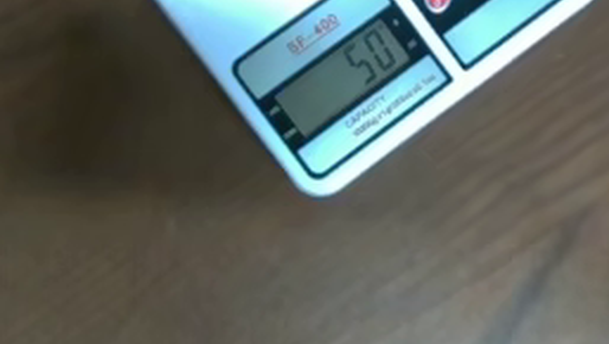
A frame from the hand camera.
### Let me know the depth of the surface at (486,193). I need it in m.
0.305 m

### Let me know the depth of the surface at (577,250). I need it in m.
0.300 m

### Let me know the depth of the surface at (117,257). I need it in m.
0.307 m

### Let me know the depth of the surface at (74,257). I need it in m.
0.308 m

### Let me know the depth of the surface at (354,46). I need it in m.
0.300 m

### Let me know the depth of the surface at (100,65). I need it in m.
0.321 m

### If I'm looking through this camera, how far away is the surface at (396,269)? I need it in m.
0.301 m

